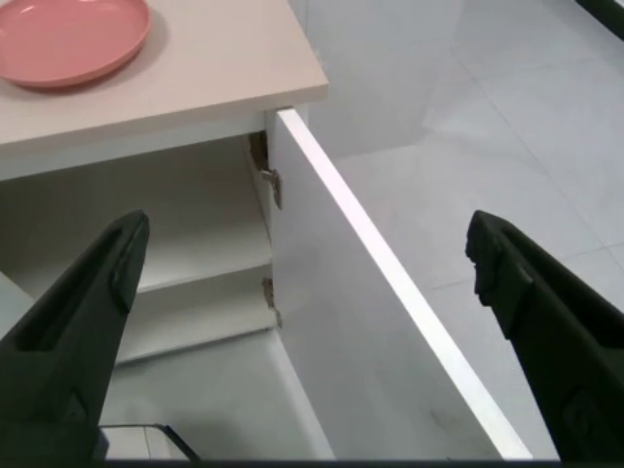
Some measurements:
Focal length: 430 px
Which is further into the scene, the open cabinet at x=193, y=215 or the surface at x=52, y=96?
The open cabinet at x=193, y=215
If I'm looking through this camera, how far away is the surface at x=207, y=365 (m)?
0.988 m
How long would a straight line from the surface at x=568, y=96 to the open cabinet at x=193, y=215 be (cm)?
140.1 cm
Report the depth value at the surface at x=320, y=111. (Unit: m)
1.164 m
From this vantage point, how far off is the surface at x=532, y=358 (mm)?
100 mm
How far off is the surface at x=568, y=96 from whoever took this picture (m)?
1.511 m
